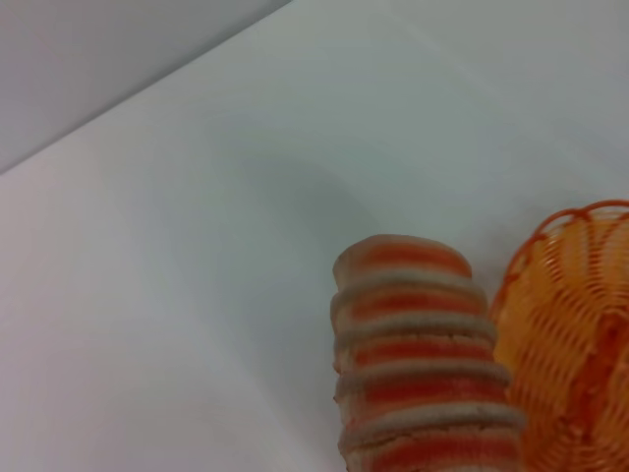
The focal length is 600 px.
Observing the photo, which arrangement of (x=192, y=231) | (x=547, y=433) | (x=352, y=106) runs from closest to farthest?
1. (x=547, y=433)
2. (x=192, y=231)
3. (x=352, y=106)

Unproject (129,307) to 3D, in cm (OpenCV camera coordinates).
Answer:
(-9.2, 3.5, 31.0)

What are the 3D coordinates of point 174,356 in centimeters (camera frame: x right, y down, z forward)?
(-6.6, 5.9, 29.9)

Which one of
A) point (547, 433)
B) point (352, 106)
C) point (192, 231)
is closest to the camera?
point (547, 433)

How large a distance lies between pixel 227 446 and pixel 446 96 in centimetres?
27.0

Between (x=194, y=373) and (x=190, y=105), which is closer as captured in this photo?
(x=194, y=373)

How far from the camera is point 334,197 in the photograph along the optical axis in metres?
0.360

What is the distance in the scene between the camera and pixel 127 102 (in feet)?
1.240

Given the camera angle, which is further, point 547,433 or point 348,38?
point 348,38

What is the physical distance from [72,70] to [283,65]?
14.0 centimetres

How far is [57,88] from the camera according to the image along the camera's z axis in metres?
0.334

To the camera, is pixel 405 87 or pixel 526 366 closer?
pixel 526 366

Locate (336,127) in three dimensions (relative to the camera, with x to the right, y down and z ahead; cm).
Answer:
(1.9, -7.2, 38.8)

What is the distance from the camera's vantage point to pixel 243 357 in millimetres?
303

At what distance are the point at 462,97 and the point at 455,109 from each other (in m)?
0.013

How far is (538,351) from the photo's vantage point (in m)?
0.308

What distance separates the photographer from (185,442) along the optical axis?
0.279 meters

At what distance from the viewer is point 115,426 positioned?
0.916 feet

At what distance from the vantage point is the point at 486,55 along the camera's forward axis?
0.439 metres

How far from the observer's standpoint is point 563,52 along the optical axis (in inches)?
17.77

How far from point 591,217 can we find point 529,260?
4.4 centimetres

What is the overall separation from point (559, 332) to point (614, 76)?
0.766ft

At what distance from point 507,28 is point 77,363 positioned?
1.249 feet
